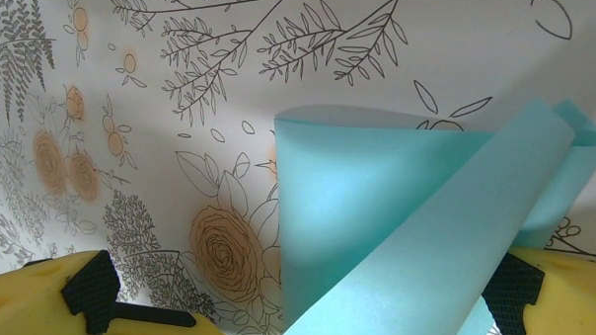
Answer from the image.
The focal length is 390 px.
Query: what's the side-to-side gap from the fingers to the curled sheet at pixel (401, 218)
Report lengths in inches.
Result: Close to 1.0in to the right.
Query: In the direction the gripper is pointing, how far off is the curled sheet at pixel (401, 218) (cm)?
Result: It's 1.1cm.
